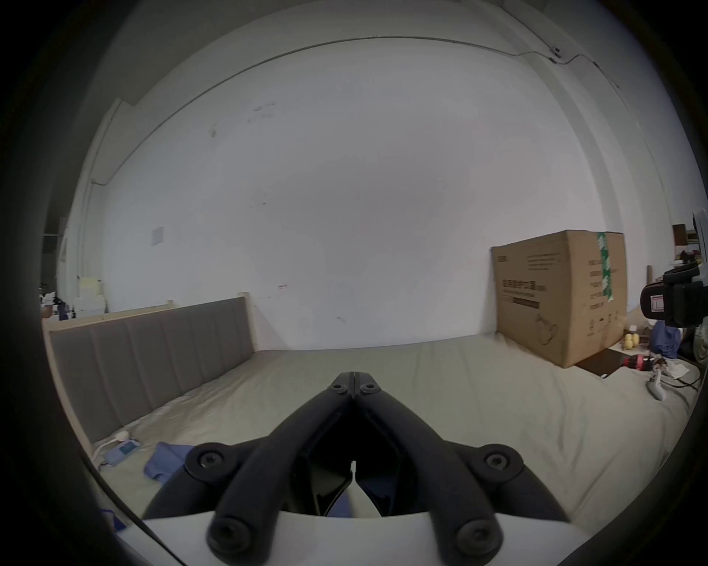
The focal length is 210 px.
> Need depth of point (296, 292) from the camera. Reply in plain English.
Somewhere near 121.0 cm.
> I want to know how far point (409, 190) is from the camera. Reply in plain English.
Its depth is about 109.3 cm.
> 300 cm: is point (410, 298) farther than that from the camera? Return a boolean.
False
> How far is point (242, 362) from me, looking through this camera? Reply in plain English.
That's 104.4 cm.
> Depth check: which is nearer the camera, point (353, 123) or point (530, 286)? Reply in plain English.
It's point (530, 286).
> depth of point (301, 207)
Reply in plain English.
That's 118.2 cm.
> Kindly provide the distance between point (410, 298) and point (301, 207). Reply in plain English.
Straight line: 83.5 cm.
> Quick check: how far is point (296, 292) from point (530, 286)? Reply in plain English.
Approximately 123.2 cm.
